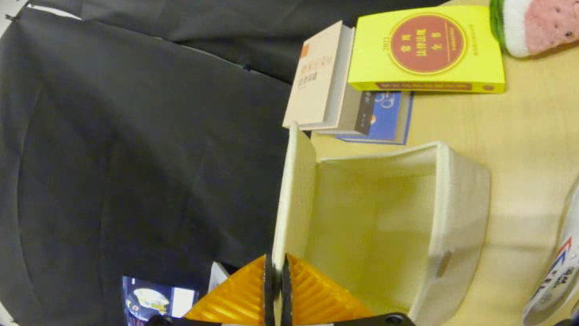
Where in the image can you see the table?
(561, 123)

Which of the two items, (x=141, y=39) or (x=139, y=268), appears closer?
(x=141, y=39)

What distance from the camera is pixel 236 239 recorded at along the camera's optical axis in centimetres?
101.9

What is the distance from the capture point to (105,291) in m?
0.75

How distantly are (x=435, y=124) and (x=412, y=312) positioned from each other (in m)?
0.34

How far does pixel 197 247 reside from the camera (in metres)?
0.96

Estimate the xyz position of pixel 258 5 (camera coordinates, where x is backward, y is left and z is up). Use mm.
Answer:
(-568, 84, 492)

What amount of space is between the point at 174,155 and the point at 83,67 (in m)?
0.56

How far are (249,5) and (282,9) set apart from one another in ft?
0.32

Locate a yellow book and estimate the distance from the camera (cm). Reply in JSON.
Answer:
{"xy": [427, 51], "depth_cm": 32.8}

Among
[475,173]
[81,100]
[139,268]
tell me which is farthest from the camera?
[139,268]

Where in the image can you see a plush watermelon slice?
[550, 2]

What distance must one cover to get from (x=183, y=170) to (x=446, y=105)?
0.87 m

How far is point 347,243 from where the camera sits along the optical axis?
37.0cm

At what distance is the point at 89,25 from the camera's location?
0.62 m

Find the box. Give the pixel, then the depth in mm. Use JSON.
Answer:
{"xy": [450, 209], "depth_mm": 195}

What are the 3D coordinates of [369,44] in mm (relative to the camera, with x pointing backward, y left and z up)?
(-401, -147, 242)

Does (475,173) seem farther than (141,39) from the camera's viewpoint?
No

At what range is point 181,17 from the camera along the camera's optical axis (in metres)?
0.64

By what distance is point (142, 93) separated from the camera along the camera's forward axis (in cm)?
79.1

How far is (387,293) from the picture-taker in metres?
0.35
